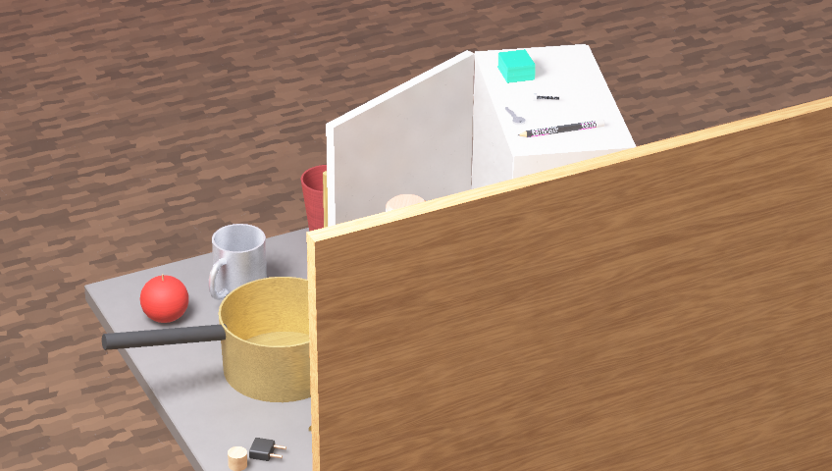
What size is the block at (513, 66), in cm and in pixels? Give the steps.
Physical span ≈ 5.5 cm
Edge pixels: (497, 68), (534, 64)
Apparent span = √((534 − 497)² + (68 − 64)²) = 37 px
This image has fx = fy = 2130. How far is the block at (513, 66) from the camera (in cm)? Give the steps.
Depth = focal length × physical span ÷ apparent span = 2130 × 5.5 ÷ 37 = 316.6 cm
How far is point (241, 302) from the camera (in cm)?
299.1
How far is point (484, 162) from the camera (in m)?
3.209
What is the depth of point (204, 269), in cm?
318.5
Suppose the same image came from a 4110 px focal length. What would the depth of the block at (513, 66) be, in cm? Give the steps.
Depth = focal length × physical span ÷ apparent span = 4110 × 5.5 ÷ 37 = 610.9 cm
